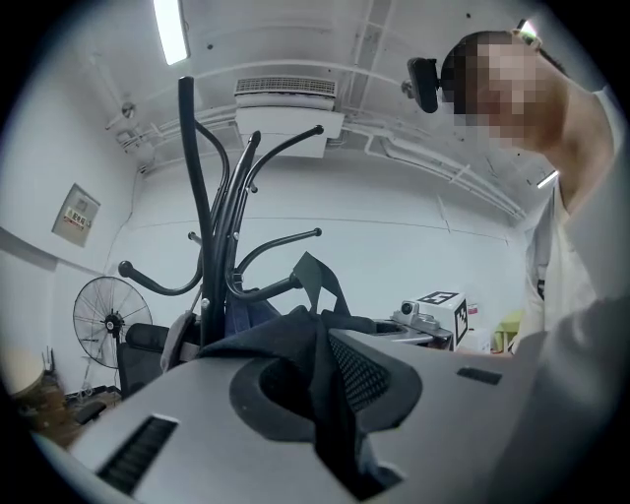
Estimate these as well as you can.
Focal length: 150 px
Input: Could you figure out which of pixel (394, 172) and pixel (355, 282) is farther away?
Output: Pixel (394, 172).
Input: depth of pixel (399, 222)
Output: About 4.9 ft.
Input: distance from camera to pixel (389, 137)?
Output: About 3.8 ft.
Input: depth of pixel (384, 279)
Output: About 4.2 ft.
Input: Tell me how far into the scene pixel (406, 152) sits, measured from the camera.
Output: About 4.2 ft.
Input: Depth reading at pixel (227, 275)?
Output: About 0.6 ft.
Input: Estimate, in the real 3D scene, the distance from pixel (399, 222) to pixel (389, 137).
Output: About 3.0 ft.
